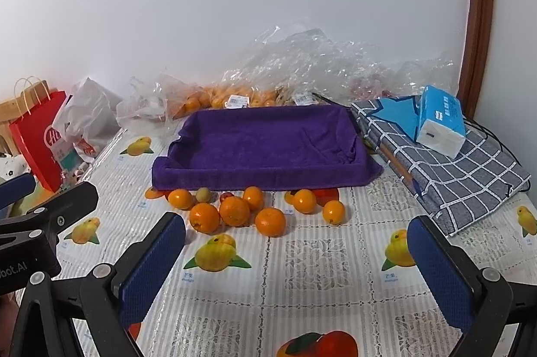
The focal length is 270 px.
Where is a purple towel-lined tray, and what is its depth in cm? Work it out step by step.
Location: (284, 147)
Edge pixels: (167, 153), (363, 144)
Apparent size = √((363 - 167)² + (153 - 144)²) = 196 px
True size ≈ 34.4 cm
Depth = focal length · true size / apparent size = 270 · 34.4 / 196 = 47.4 cm
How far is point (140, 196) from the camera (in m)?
0.396
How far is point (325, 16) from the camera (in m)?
0.612
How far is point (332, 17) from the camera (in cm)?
61.3
